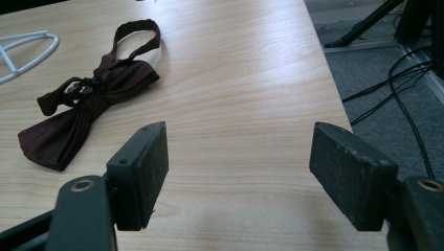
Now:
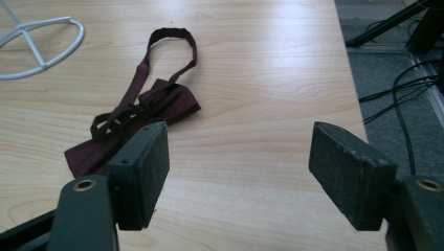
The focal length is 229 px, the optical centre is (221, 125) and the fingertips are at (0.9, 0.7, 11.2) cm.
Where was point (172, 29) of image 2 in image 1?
[138, 22]
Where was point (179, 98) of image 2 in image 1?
[137, 72]
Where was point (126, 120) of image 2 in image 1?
[77, 91]
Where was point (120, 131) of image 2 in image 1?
[75, 105]
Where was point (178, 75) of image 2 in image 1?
[138, 54]
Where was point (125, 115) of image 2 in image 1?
[75, 86]
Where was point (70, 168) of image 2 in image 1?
[22, 148]
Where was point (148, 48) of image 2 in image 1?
[114, 42]
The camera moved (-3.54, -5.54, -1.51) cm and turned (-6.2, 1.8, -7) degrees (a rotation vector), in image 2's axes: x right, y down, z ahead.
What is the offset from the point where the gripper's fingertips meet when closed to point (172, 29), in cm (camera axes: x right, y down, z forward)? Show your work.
Match in image 1: (138, 22)
Lens distortion: small
With the camera's turn undone = (138, 22) rotated by (6.2, -1.8, 7) degrees = (140, -22)
Disparity in y = -22 - 29 = -51 px
Pixels from centre = -22 - 125 = -147 px
Depth = (focal length * move down - pixels from centre * move ahead) / disparity = (229 * (-5.54) - (-147) * (-1.51)) / (-51) = (-1268.66 - 221.97) / (-51) = -1490.63 / (-51) = 29.2 cm
Right of the camera = (x - centre x) * depth / focal length = (172 - 221) * 29.2 / 229 = -6.2 cm
Down from the camera = (y - centre y) * depth / focal length = (29 - 125) * 29.2 / 229 = -12.2 cm
From the fingertips = (right, down, depth) - fingertips = (-6.2, -12.2, 29.2) - (0.9, 0.7, 11.2) = (-7.1, -12.9, 18.0) cm
Is that point where the fingertips would close? no
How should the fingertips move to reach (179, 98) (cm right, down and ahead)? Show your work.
Match in image 1: (137, 72)
Lens distortion: small
With the camera's turn undone = (137, 72) rotated by (6.2, -1.8, 7) degrees = (135, 33)
Disparity in y = 33 - 98 = -65 px
Pixels from centre = 33 - 125 = -92 px
Depth = (focal length * move down - pixels from centre * move ahead) / disparity = (229 * (-5.54) - (-92) * (-1.51)) / (-65) = (-1268.66 - 138.92) / (-65) = -1407.58 / (-65) = 21.7 cm
Right of the camera = (x - centre x) * depth / focal length = (179 - 221) * 21.7 / 229 = -4.0 cm
Down from the camera = (y - centre y) * depth / focal length = (98 - 125) * 21.7 / 229 = -2.6 cm
From the fingertips = (right, down, depth) - fingertips = (-4.0, -2.6, 21.7) - (0.9, 0.7, 11.2) = (-4.9, -3.3, 10.5) cm
Is that point where the fingertips would close? no
